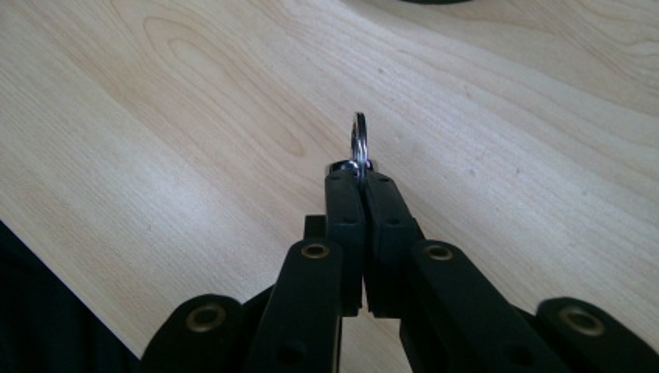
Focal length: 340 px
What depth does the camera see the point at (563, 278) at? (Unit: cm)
About 16.1 cm
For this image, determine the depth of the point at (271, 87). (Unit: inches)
About 7.3 in
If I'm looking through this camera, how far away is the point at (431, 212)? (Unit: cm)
About 17.0 cm
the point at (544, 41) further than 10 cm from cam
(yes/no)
Yes
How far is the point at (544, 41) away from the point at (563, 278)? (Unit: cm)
About 12.2 cm
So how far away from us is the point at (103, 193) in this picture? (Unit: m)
About 0.185 m
